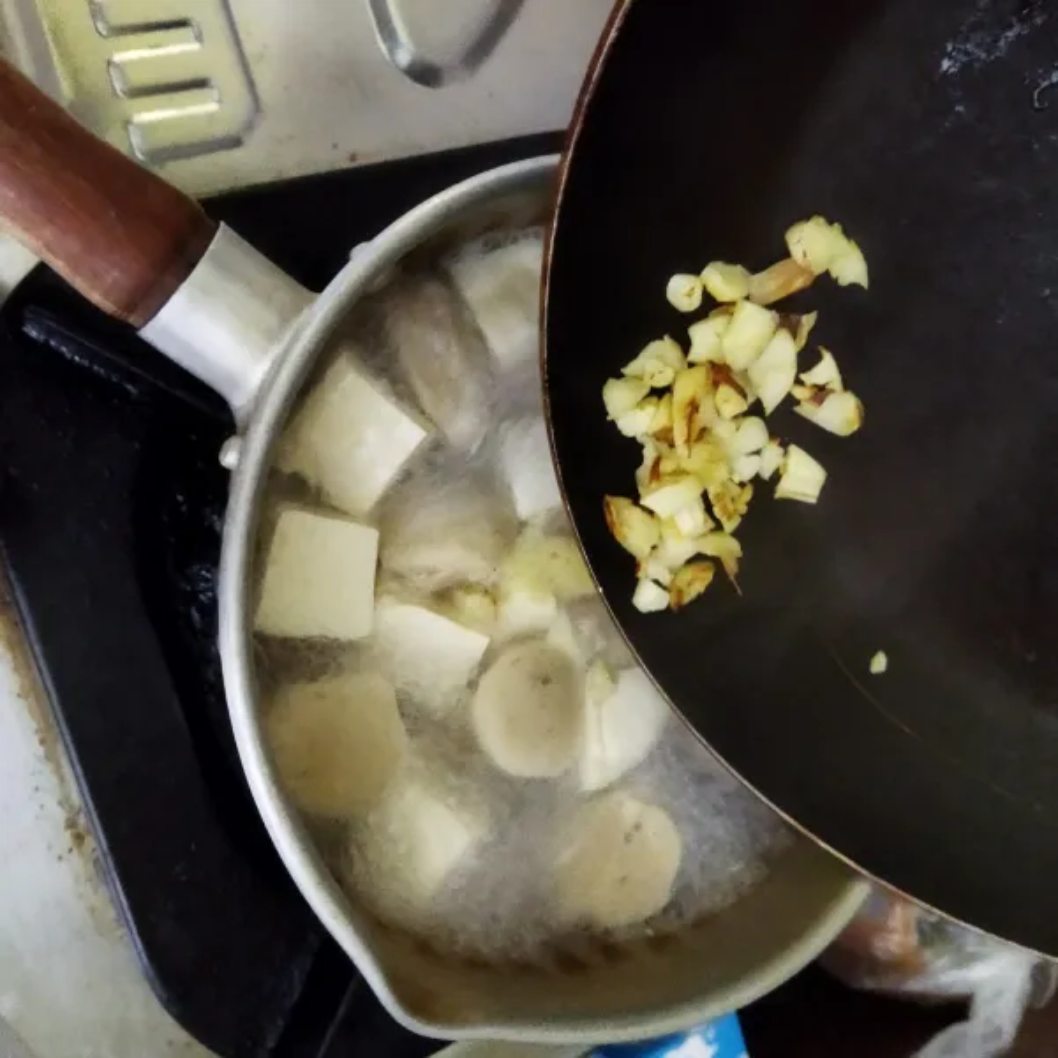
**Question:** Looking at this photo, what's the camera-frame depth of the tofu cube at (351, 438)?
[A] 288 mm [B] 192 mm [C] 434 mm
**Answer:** C

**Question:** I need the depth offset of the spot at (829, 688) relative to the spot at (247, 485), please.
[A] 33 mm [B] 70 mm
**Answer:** B

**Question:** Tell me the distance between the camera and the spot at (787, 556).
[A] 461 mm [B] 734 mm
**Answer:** A

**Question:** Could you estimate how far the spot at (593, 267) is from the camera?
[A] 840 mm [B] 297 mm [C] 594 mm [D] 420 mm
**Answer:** D

